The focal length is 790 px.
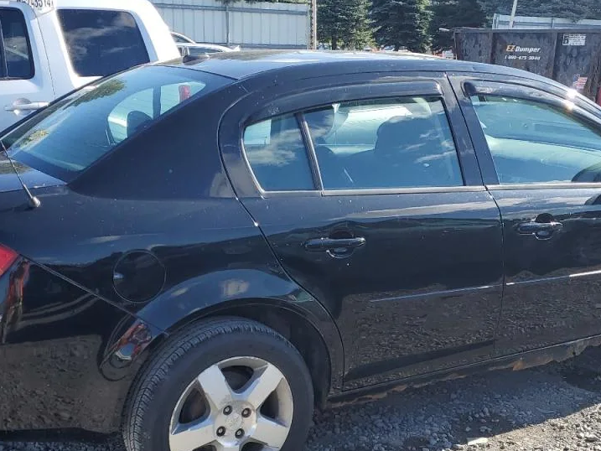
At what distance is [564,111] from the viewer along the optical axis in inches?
152

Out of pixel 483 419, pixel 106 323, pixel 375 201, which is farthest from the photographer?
pixel 483 419

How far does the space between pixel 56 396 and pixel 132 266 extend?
513 mm

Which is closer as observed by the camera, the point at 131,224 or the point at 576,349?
the point at 131,224

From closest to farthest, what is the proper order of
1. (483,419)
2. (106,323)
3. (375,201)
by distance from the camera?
1. (106,323)
2. (375,201)
3. (483,419)

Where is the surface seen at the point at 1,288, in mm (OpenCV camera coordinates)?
(-973, 206, 2545)

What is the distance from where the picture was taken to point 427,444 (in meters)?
3.52

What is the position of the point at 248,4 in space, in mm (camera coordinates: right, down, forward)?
(-1769, -7473, 27080)

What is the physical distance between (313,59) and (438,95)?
57cm

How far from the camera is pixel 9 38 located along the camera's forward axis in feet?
18.8

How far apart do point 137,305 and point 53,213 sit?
0.42 m

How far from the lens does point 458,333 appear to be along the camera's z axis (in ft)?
11.2

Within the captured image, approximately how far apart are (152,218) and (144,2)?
4.11 meters

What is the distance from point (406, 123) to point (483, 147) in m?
0.38

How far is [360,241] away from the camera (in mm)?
3066

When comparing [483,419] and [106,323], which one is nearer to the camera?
[106,323]

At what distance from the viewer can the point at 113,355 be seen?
2675mm

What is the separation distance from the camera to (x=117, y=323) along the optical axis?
2.66 meters

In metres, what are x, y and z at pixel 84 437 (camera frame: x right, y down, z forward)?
(-0.77, 0.75, 2.76)

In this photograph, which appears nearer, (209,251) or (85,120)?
(209,251)

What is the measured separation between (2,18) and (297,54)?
3.02m

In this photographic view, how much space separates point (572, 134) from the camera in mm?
3934

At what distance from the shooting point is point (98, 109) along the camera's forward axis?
3448 millimetres
